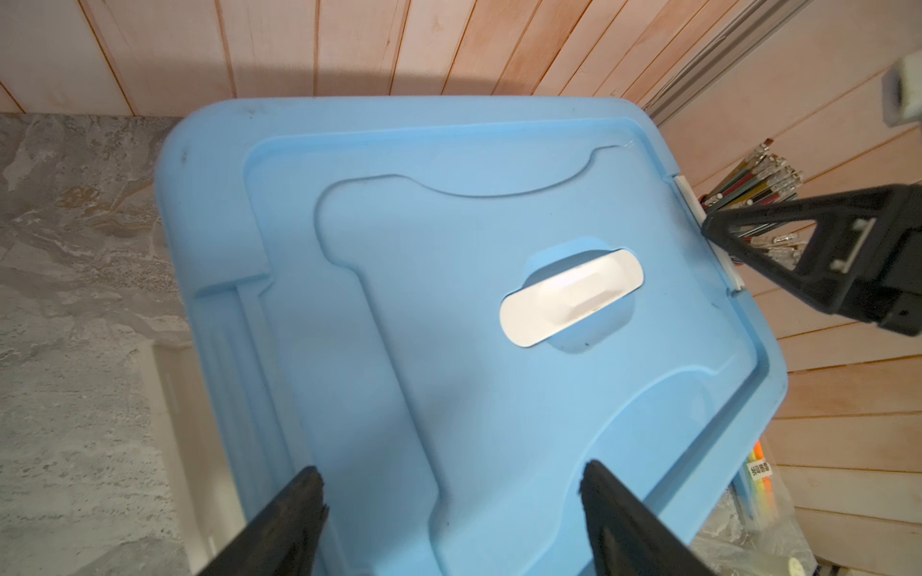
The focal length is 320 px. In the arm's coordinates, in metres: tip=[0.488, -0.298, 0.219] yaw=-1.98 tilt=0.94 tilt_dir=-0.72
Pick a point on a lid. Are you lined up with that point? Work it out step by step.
Lid: at (360, 221)
Spot straight below the gripper: (420, 477)
Gap right in the image ≈ -0.031 m
Gap up in the image ≈ 0.091 m
Image right, in the arm's axes = (cos(yaw), sin(yaw)) = (cos(-1.98), sin(-1.98)) = (-0.398, -0.917)
Image up, in the arm's axes = (-sin(yaw), cos(yaw)) = (0.917, -0.398)
Move = gap right × image right + gap up × image up = -0.031 × (-0.398, -0.917) + 0.091 × (0.917, -0.398) = (0.096, -0.008) m
New position = tip + move = (0.488, -0.298) + (0.096, -0.008) = (0.584, -0.306) m
Length of the move = √(0.096² + (-0.008)²) = 0.096 m
Lined up (within 0.02 m)? 0.096 ≥ 0.02, so no
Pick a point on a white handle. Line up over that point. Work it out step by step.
White handle: at (555, 303)
Spot straight below the gripper: (420, 477)
Gap right in the image ≈ 0.068 m
Gap up in the image ≈ 0.072 m
Image right, in the arm's axes = (cos(yaw), sin(yaw)) = (cos(-1.98), sin(-1.98)) = (-0.398, -0.917)
Image up, in the arm's axes = (-sin(yaw), cos(yaw)) = (0.917, -0.398)
Move = gap right × image right + gap up × image up = 0.068 × (-0.398, -0.917) + 0.072 × (0.917, -0.398) = (0.039, -0.091) m
New position = tip + move = (0.488, -0.298) + (0.039, -0.091) = (0.527, -0.389) m
Length of the move = √(0.039² + (-0.091)²) = 0.099 m
Lined up already (within 0.02 m)? 0.099 ≥ 0.02, so no
